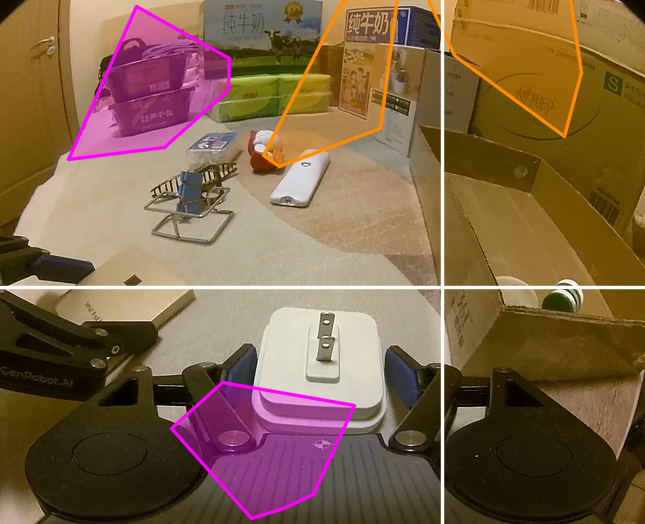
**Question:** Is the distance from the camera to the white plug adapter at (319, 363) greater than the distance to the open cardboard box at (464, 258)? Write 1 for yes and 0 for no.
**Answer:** 0

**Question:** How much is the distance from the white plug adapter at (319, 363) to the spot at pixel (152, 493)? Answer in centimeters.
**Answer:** 8.3

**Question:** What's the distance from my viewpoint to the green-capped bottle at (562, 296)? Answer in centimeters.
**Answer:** 17.2

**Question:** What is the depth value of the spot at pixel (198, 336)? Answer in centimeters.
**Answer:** 16.9

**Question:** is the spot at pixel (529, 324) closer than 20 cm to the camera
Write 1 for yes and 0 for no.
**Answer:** 1

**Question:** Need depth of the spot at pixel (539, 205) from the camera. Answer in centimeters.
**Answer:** 35.2

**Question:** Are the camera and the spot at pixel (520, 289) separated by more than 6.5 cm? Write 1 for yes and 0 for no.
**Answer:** 1

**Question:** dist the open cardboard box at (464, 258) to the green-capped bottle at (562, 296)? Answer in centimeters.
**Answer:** 9.8

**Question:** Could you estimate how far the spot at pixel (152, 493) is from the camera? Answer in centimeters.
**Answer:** 3.6

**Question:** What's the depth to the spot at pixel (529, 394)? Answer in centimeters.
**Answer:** 6.6

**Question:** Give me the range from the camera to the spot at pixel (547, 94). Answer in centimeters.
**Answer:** 28.2

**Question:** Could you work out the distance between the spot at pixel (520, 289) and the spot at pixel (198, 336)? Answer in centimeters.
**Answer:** 19.6

